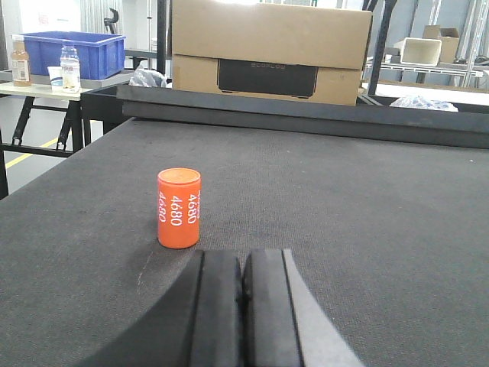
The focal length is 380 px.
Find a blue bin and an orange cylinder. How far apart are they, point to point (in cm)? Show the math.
Blue bin: at (93, 58), depth ≈ 147.6 cm
Orange cylinder: at (179, 209), depth ≈ 38.8 cm
Offset across the image ≈ 68.1 cm
Depth offset = 147.6 − 38.8 = 108.8 cm
Straight-line distance = √(offset across the image² + depth offset²) = √(68.1² + 108.8²) = 128.4 cm
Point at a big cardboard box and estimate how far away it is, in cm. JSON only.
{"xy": [267, 50], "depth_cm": 88.4}
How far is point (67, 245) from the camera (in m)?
0.401
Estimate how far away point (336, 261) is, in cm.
40.8
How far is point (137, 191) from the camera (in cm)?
54.0
